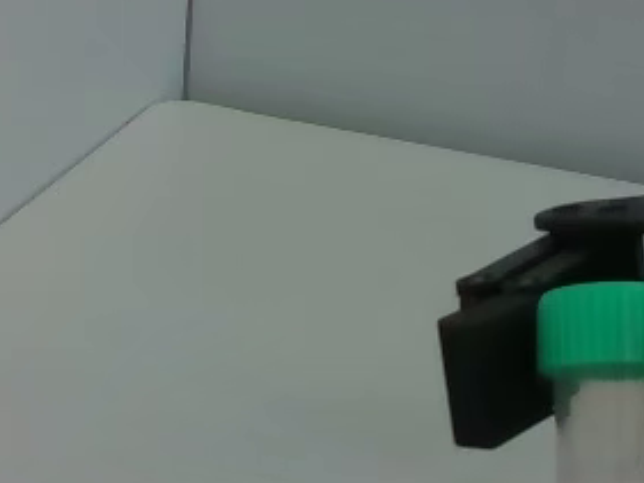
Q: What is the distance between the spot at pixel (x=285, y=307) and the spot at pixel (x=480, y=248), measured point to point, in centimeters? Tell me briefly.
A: About 13.1cm apart.
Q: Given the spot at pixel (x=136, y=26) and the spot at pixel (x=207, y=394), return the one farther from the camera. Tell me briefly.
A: The spot at pixel (x=136, y=26) is further away.
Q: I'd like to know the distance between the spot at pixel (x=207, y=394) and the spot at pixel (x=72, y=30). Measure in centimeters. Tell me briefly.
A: About 23.7cm.
